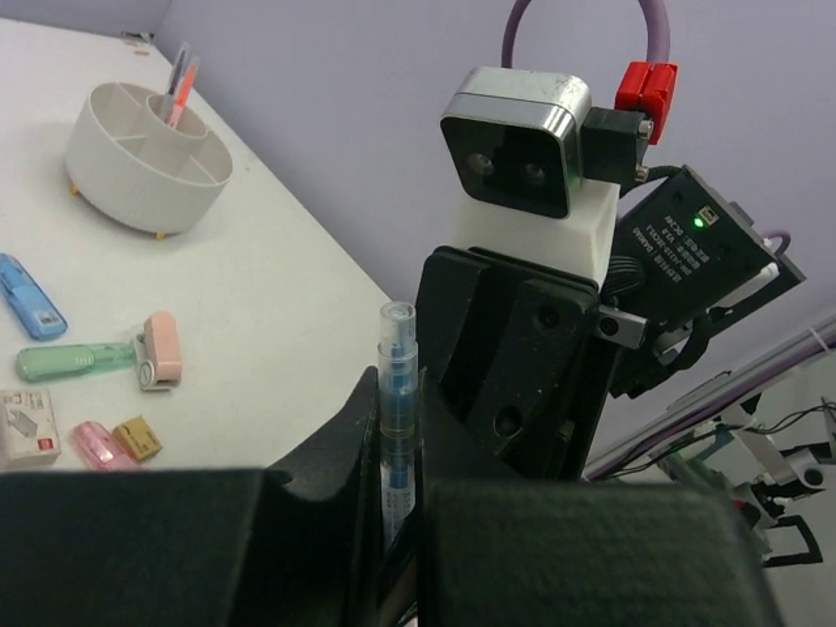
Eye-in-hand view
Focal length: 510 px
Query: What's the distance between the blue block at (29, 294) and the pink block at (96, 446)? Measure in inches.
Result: 5.6 in.
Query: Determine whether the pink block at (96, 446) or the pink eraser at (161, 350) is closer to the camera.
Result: The pink block.
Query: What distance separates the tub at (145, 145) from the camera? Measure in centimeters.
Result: 50.1 cm.
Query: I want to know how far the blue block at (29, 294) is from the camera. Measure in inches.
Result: 16.1 in.
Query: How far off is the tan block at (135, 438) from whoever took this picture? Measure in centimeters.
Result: 39.7 cm.
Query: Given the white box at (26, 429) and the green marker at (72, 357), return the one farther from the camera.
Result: The green marker.
